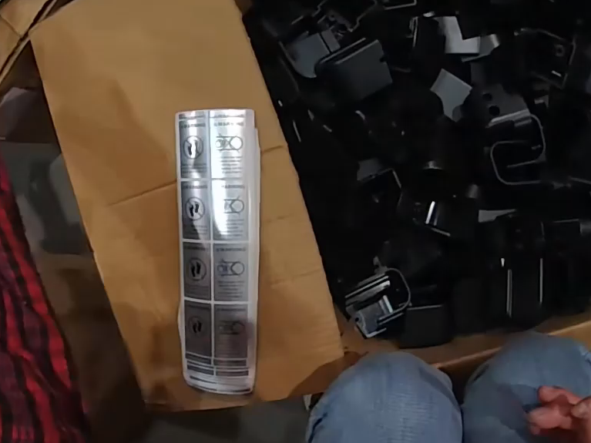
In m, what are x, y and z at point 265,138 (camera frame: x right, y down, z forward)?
(-0.029, -0.083, 0.474)

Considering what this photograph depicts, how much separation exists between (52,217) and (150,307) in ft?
1.313

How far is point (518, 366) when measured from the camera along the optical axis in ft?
1.137

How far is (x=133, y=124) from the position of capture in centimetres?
48.1

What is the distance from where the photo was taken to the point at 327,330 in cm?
47.9

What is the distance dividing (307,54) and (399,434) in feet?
1.456

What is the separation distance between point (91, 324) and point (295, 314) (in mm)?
273

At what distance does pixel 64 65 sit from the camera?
0.484 m

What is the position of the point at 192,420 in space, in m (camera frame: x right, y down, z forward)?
(-0.172, 0.355, 0.779)

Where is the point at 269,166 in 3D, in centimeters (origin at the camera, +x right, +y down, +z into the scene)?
(-2.5, -5.5, 47.9)

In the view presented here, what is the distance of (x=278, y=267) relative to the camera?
49.1 centimetres

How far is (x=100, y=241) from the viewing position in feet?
1.671

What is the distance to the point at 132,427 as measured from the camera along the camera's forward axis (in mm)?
703

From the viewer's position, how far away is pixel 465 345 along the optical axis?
1.777ft

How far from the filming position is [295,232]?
484 mm

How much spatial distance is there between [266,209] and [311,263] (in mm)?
72
